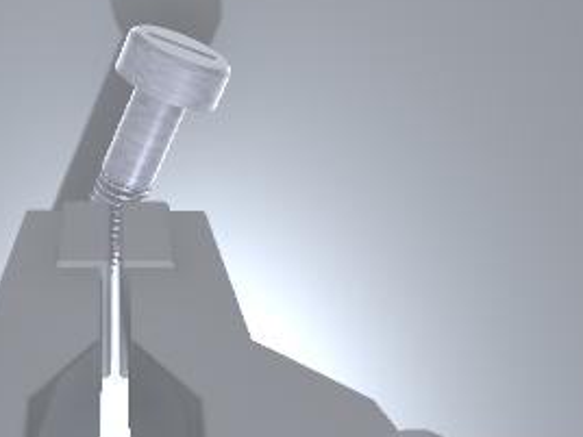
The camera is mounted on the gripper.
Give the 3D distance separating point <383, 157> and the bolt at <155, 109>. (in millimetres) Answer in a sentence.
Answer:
The distance of point <383, 157> from the bolt at <155, 109> is about 49 mm.
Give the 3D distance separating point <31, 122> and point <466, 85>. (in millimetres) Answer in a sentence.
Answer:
The distance of point <31, 122> from point <466, 85> is about 82 mm.
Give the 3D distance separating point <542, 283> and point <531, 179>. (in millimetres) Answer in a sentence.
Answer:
The distance of point <542, 283> from point <531, 179> is about 24 mm.
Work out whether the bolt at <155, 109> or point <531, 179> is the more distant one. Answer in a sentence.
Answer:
As for the bolt at <155, 109> and point <531, 179>, the farther away is point <531, 179>.
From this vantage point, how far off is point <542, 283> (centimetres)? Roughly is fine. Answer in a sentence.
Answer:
From where the picture was taken, point <542, 283> is about 20 cm away.
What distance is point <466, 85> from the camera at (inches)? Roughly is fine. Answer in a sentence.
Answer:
From where the picture was taken, point <466, 85> is about 7 in away.
